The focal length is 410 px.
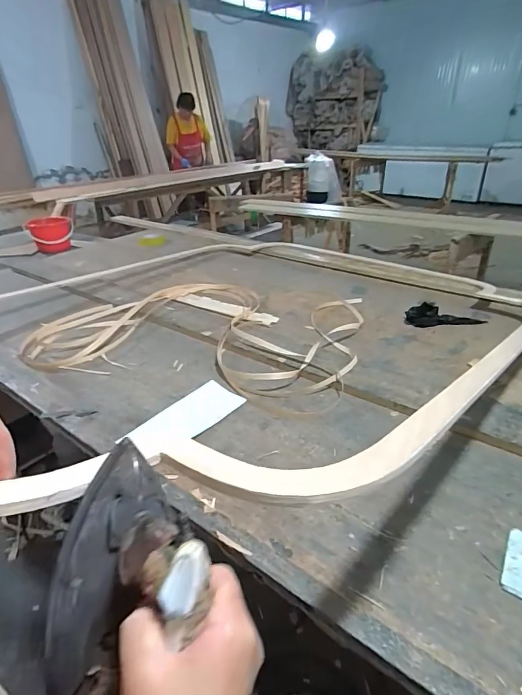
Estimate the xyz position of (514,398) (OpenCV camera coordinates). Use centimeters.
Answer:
(48.7, 9.8, 77.5)

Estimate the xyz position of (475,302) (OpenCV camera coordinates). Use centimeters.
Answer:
(66.0, -13.9, 125.0)

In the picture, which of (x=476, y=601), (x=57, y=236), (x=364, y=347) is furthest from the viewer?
(x=57, y=236)

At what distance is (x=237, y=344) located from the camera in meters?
0.991

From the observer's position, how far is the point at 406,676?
0.381m

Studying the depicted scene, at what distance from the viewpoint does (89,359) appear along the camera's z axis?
0.983 meters

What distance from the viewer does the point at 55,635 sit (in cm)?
26.5

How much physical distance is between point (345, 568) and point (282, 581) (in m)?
0.085

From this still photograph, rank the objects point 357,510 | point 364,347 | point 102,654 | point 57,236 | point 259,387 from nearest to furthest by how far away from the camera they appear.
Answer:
point 102,654, point 357,510, point 259,387, point 364,347, point 57,236

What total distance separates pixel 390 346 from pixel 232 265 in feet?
2.876

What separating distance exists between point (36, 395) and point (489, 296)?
1230mm

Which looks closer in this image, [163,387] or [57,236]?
[163,387]

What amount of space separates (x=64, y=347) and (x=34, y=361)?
0.076m

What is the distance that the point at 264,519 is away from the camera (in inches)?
21.95

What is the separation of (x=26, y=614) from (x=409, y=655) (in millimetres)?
1375

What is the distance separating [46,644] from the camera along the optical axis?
0.268 metres

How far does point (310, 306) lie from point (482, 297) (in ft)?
1.712

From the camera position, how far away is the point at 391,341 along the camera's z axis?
3.373ft

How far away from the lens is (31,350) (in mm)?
1022

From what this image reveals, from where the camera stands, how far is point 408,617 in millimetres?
443

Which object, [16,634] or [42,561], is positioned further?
[42,561]

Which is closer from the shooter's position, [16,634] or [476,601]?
[476,601]

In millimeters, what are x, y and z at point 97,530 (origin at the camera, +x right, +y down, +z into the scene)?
(-110, 123, 272)
